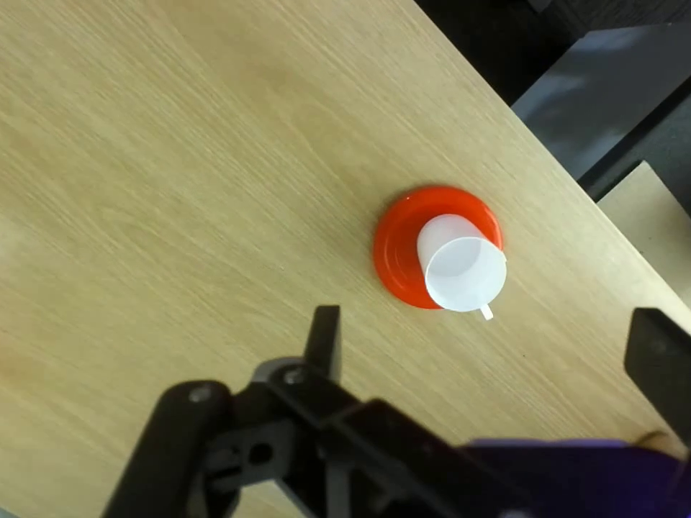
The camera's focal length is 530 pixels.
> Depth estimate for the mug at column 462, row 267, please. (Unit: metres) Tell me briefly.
0.541m, roughly.
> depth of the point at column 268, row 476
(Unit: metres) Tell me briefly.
Estimated at 0.117m.
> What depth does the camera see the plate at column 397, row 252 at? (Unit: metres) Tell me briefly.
Around 0.543m.
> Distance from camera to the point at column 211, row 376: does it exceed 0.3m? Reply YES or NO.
YES
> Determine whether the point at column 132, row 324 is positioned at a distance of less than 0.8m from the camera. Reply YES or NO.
YES
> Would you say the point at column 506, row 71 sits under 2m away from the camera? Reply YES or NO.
YES
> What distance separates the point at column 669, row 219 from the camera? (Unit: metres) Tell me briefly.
Approximately 0.687m.
